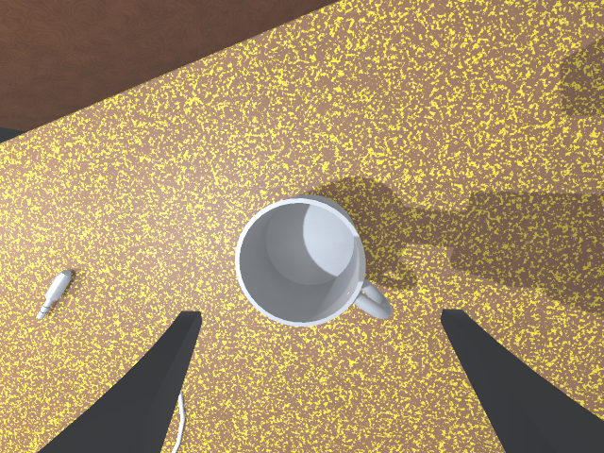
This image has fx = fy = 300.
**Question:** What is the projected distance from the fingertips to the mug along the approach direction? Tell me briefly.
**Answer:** 14.6 cm or so.

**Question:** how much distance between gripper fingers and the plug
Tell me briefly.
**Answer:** 31.9 cm in a straight line.

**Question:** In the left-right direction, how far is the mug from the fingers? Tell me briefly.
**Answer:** Probably 0.2 cm to the left.

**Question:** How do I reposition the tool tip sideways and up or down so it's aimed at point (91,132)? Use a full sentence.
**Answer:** 20.6 cm to the left and 3.5 cm up should do it.

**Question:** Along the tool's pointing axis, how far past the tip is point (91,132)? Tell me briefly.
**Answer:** 21.4 cm forward.

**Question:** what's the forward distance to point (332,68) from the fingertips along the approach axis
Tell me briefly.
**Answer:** Around 20.1 cm forward.

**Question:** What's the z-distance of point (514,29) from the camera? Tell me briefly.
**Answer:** Around 23.9 cm.

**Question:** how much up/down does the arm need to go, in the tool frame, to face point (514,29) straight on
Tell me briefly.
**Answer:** A correction of 11.7 cm up.

